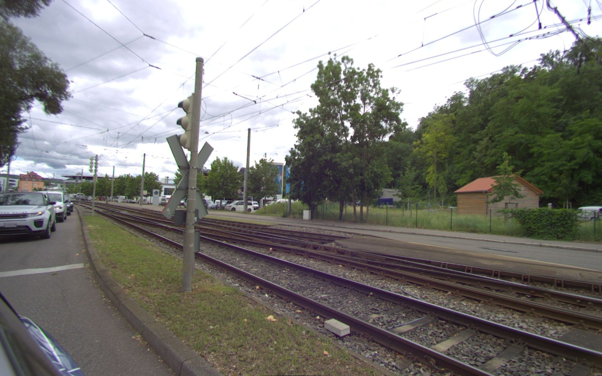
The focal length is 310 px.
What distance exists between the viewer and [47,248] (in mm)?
8760

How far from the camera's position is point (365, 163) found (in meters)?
25.7

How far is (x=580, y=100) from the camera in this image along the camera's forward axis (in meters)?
51.7

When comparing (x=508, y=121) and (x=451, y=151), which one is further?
(x=451, y=151)

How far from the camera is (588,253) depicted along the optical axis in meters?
12.5

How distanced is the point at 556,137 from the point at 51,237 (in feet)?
194

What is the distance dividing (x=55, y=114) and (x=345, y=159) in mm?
26860

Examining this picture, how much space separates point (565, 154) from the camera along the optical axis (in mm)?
42569

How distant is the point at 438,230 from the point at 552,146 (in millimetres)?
35312

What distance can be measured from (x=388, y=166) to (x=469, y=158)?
44.8m

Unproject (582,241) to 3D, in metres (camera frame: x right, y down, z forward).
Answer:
(15.03, 2.80, 16.42)

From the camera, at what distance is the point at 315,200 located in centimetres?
3272

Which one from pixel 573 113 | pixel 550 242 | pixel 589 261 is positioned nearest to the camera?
pixel 589 261

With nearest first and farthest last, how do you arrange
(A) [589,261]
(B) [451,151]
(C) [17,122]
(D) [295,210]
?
1. (A) [589,261]
2. (C) [17,122]
3. (D) [295,210]
4. (B) [451,151]

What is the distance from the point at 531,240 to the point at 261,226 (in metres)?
15.2

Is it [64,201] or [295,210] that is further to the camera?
[295,210]

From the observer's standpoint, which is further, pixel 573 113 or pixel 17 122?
pixel 573 113

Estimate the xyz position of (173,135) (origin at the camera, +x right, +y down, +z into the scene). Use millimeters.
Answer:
(-1819, -737, 4626)

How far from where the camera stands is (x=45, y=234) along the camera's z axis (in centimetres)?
1085

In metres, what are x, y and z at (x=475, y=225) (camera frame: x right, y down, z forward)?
(12.39, 2.62, 21.68)

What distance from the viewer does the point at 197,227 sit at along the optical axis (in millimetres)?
17159

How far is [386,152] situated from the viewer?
27910mm

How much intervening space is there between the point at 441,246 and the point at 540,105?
5417 cm
